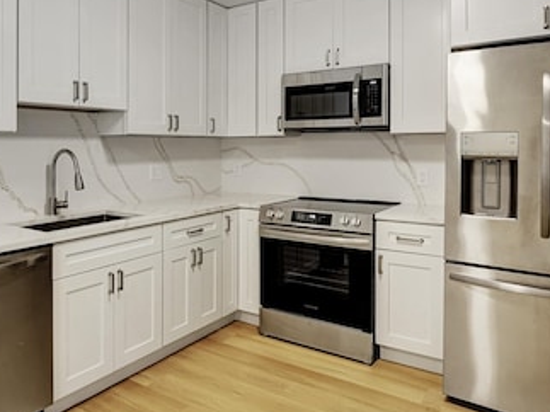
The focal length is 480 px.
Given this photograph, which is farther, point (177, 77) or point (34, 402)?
point (177, 77)

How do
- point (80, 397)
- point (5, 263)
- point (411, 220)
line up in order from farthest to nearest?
point (411, 220) → point (80, 397) → point (5, 263)

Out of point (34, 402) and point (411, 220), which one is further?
point (411, 220)

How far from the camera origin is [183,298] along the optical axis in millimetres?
3091

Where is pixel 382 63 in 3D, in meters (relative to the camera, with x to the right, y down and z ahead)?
(0.68, -0.93, 3.20)

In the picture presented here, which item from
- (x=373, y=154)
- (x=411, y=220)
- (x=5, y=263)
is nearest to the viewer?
(x=5, y=263)

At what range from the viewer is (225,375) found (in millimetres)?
2911

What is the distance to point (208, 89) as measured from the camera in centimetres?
361

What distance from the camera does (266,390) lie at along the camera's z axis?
279 centimetres

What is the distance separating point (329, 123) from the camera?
3356mm

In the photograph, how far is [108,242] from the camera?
248cm

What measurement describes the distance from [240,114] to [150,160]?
2.63 feet

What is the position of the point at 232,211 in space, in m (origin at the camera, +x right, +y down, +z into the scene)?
(-0.32, 0.03, 3.51)

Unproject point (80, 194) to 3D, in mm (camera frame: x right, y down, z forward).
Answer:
(-1260, -69, 2972)

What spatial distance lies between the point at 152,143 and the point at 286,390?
1.91 meters

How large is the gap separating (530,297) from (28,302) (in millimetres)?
2312

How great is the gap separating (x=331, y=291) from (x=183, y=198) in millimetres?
1351

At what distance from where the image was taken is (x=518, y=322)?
261 cm

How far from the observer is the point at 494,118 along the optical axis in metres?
2.52

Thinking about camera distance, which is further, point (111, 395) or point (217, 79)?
point (217, 79)

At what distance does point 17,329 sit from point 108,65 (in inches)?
61.2

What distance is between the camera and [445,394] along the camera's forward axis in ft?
9.27

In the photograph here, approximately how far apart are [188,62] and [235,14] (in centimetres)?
68
